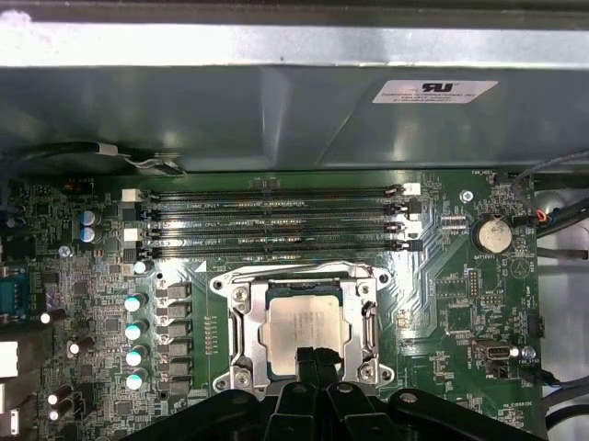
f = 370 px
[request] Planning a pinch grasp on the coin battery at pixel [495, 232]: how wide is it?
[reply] 23 millimeters
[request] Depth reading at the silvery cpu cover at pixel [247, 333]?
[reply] 199 millimeters
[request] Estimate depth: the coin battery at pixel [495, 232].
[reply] 211 millimeters
